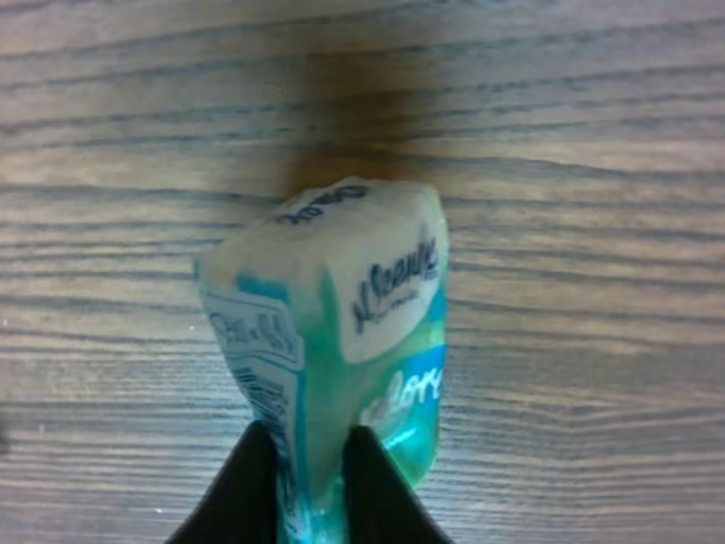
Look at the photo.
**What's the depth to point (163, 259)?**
about 0.119 metres

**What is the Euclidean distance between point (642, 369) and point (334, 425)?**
about 0.095 metres

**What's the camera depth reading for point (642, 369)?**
about 0.135 metres

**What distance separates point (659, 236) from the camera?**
about 0.120 metres

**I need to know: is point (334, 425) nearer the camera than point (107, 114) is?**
yes

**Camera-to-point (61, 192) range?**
about 0.111 metres

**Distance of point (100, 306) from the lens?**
about 0.124 metres

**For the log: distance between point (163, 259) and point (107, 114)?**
about 0.036 metres

